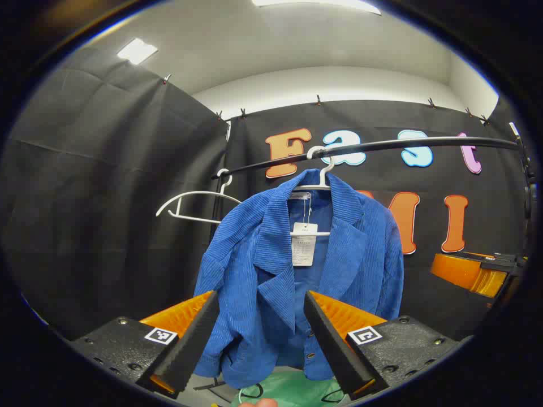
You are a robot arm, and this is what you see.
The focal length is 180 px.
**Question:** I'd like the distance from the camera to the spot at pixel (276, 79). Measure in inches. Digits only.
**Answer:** 68.4

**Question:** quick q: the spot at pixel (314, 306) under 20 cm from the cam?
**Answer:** Yes.

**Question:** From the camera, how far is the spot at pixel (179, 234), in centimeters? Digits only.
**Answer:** 84.4

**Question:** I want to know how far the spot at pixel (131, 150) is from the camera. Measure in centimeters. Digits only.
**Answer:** 59.1

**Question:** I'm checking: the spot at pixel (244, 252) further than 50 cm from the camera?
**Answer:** No.

